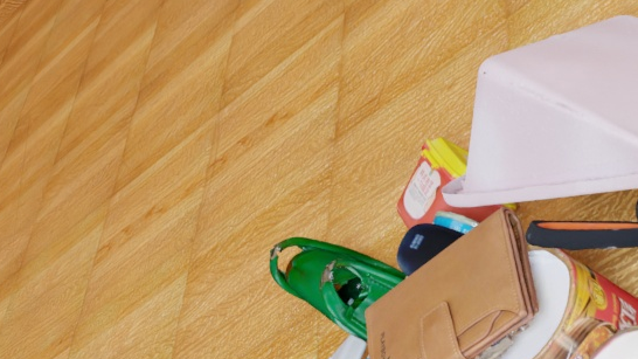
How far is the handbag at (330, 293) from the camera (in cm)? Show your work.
Edge pixels: (278, 243), (374, 302)
Physical size: about 9.8 cm
Size in the image = sqrt((374 - 278)^2 + (302 - 243)^2) = 113 px
Focal length: about 1070 px
Depth = focal length * physical size / size in the image = 1070 * 9.8 / 113 = 92.8 cm
